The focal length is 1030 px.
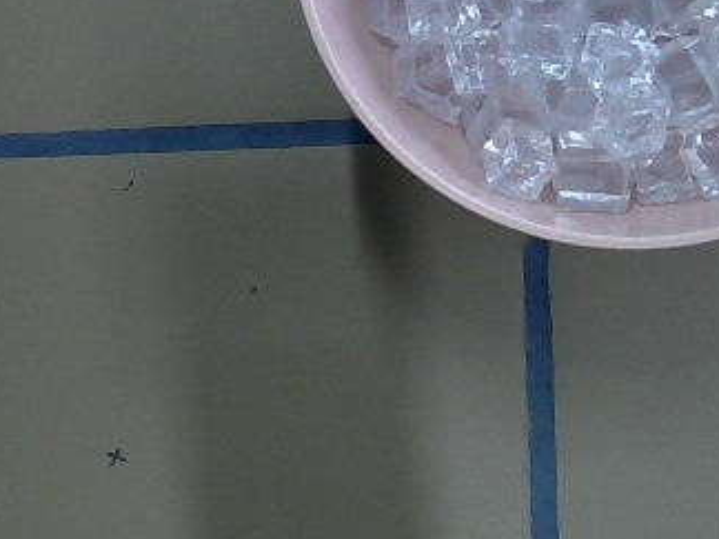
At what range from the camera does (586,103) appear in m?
0.328

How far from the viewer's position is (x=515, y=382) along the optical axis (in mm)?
393

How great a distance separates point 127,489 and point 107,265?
89 millimetres

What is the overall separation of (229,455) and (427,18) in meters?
0.187

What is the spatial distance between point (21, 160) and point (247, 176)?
0.307 ft

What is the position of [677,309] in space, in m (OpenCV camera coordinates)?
(0.121, 0.015, 0.384)

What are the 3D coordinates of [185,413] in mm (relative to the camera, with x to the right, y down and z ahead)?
(-68, 57, 413)

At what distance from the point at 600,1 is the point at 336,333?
162mm

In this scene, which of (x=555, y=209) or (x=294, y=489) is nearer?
(x=555, y=209)

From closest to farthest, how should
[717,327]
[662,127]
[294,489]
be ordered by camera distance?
[662,127] < [717,327] < [294,489]

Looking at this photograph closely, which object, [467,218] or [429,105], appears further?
[467,218]

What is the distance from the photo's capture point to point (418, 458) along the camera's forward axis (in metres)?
0.399

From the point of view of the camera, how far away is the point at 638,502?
387 millimetres

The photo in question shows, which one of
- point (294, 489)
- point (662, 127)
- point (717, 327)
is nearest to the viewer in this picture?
point (662, 127)

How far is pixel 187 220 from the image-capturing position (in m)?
0.411

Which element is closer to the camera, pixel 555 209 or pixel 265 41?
pixel 555 209

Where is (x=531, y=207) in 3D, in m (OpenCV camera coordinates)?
(0.055, -0.020, 0.324)

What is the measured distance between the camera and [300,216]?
0.405 meters

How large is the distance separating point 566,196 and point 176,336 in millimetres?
169

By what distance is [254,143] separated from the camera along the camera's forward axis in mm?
407

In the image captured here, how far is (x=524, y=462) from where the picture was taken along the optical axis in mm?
393

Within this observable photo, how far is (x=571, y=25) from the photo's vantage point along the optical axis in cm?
32.4

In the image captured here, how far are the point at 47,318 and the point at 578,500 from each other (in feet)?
0.723
